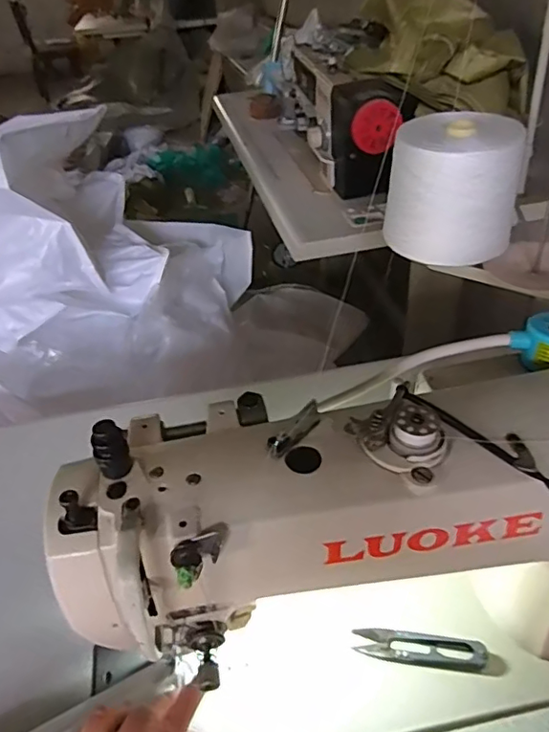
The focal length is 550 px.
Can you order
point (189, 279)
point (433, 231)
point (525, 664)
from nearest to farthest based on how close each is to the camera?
point (525, 664), point (433, 231), point (189, 279)

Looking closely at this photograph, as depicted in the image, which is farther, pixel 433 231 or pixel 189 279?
pixel 189 279

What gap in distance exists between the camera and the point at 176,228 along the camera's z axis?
144.7cm

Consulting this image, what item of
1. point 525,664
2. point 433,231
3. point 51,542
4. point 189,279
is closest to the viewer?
point 51,542

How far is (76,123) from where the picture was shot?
991mm

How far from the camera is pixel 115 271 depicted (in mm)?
1151

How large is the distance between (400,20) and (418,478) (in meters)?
1.06

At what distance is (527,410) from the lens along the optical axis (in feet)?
1.12

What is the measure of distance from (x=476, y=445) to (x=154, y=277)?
36.15 inches

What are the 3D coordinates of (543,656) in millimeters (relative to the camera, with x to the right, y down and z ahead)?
(209, 226, 437)

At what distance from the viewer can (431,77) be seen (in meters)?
1.03

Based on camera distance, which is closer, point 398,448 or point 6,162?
point 398,448

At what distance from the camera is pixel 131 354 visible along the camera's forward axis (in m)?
1.01

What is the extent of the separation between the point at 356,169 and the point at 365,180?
0.105ft

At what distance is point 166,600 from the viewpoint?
1.027 feet

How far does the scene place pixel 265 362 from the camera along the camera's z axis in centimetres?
118.9

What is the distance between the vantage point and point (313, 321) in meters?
1.59

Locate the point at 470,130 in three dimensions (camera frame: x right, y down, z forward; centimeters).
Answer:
(24.2, -29.2, 68.1)

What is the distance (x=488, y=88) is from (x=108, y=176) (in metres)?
0.86

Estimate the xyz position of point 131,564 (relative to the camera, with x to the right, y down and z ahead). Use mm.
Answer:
(-69, 95, 262)

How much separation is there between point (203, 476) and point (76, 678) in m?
0.26

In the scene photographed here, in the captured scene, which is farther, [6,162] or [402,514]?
[6,162]

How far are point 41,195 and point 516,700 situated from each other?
1.14 m
